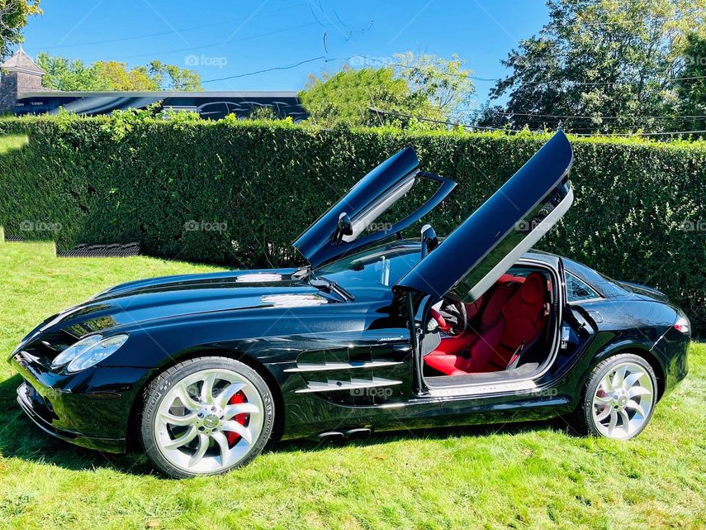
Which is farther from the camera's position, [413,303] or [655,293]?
[655,293]

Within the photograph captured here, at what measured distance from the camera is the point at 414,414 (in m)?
3.65

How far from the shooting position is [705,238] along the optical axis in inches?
284

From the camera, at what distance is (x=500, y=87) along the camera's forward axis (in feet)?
128

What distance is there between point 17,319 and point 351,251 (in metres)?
4.08

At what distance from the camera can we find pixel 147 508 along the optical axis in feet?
9.77

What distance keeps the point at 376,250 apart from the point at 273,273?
874 millimetres

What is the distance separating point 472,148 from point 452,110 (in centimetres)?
3020

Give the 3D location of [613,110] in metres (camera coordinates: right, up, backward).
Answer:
(14.67, 8.71, -33.45)

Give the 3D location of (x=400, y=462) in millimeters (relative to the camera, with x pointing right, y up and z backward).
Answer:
(289, -1211, -3600)

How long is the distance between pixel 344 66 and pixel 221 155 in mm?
18336

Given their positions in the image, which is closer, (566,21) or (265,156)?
(265,156)

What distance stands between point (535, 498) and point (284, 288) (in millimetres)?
2039

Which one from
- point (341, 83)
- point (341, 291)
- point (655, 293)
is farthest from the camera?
point (341, 83)

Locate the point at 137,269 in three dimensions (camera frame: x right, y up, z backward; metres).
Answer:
(-3.55, -0.07, -9.75)

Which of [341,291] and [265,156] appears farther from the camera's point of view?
[265,156]

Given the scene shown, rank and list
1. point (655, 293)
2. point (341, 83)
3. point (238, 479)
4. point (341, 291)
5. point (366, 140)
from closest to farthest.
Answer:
point (238, 479)
point (341, 291)
point (655, 293)
point (366, 140)
point (341, 83)

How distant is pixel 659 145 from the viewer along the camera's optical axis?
24.2 ft

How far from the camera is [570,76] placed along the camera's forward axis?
115 feet

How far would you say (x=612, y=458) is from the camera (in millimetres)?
3803

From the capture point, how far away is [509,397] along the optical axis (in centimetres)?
387

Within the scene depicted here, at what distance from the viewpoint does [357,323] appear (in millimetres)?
3560

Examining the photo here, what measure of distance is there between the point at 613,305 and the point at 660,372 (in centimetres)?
63
